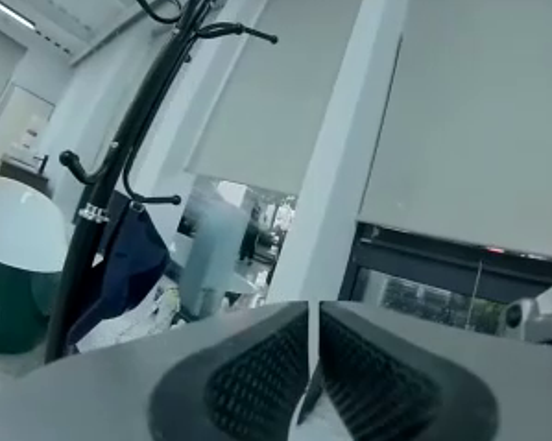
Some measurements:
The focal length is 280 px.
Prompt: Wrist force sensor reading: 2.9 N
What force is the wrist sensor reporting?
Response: The wrist sensor is reporting a force of 2.9 N.

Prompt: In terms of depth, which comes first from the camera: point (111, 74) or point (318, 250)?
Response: Point (318, 250)

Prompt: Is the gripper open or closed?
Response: Closed, or very nearly so

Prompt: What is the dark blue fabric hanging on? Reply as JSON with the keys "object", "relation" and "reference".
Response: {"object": "dark blue fabric", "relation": "hanging on", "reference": "black coat stand"}

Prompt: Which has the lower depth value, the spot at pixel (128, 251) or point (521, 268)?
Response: The spot at pixel (128, 251)

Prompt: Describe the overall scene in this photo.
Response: This is a tilted view of a bright indoor room with large windows partly covered by pale roller blinds. A black coat stand with curved hooks is on the left, with dark blue fabric hanging from it. Two dark, textured gripper fingers are at the bottom of the view.

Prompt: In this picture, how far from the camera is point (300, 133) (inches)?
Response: 40.6 inches

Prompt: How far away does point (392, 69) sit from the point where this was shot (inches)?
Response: 34.6 inches

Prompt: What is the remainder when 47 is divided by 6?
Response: The remainder is 5

